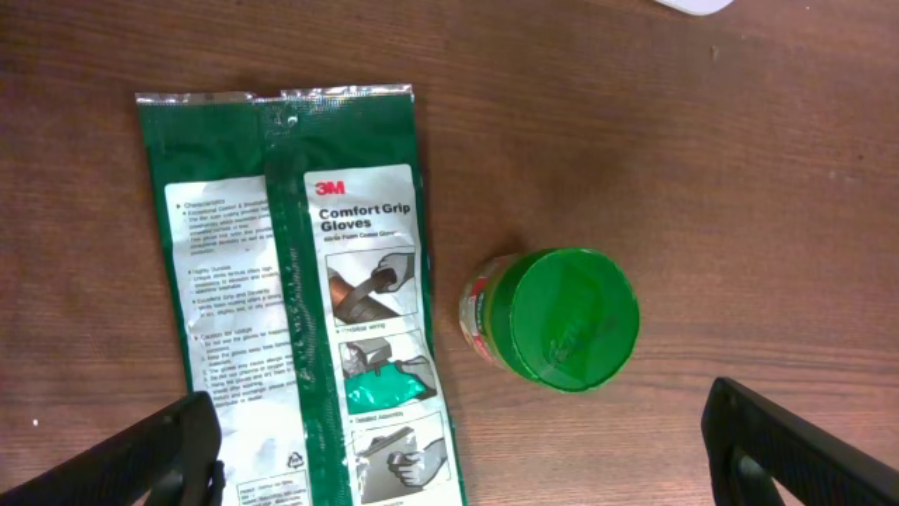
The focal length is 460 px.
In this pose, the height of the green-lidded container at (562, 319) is 8.5 centimetres.
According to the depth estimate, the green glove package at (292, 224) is 24.4 centimetres from the camera.
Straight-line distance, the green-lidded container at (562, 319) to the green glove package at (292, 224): 14.7 centimetres.
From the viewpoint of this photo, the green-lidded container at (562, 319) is 20.3 centimetres away.
